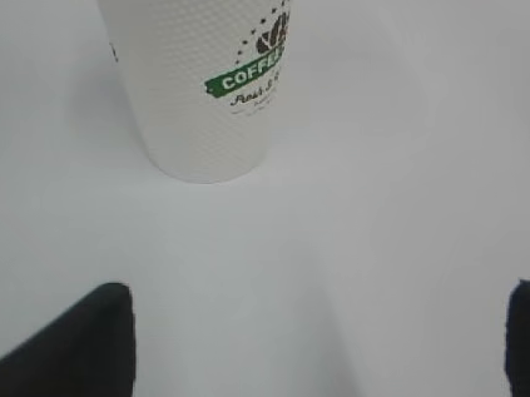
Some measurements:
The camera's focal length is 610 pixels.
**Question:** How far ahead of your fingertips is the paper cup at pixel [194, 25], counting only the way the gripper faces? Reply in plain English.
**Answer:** Moving straight along its axis, the tool tip reaches the level of the paper cup at pixel [194, 25] after 10.7 cm.

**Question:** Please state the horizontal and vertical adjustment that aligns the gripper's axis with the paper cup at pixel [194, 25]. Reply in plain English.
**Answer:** In the gripper frame, pointing the fingers straight at the paper cup at pixel [194, 25] calls for a shift of 4.1 cm to the left and 4.3 cm up.

